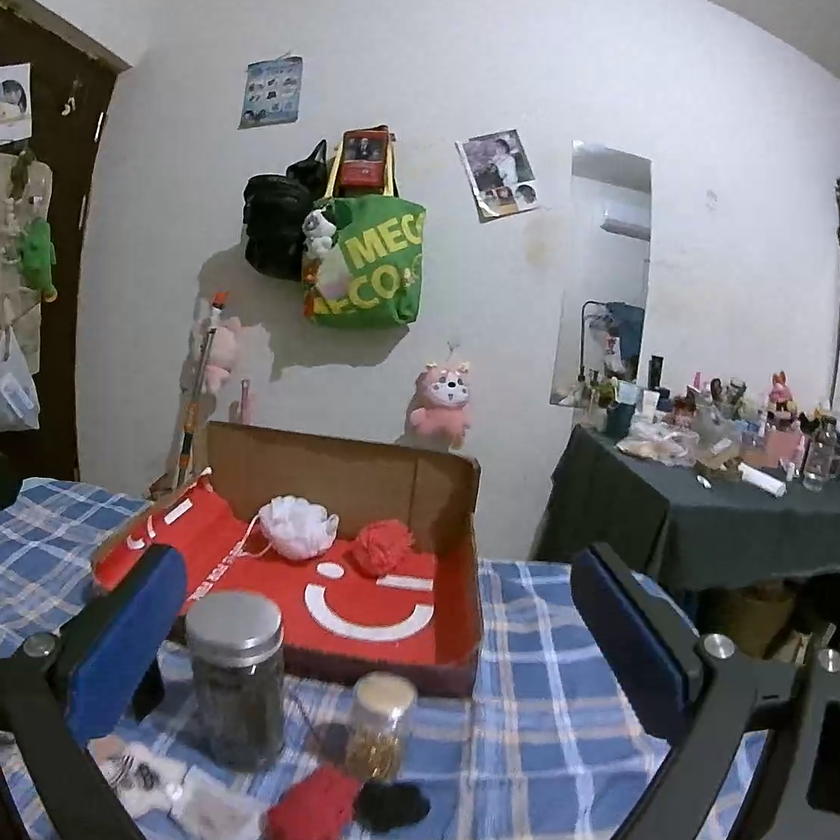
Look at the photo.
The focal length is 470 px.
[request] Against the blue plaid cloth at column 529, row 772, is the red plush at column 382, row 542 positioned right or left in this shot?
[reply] Left.
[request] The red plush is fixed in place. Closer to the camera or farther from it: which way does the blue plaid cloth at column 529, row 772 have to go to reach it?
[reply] Farther.
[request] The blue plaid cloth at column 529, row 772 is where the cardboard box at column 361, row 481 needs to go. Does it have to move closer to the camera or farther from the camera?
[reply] Closer.
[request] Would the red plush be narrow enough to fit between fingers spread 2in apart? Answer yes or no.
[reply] No.
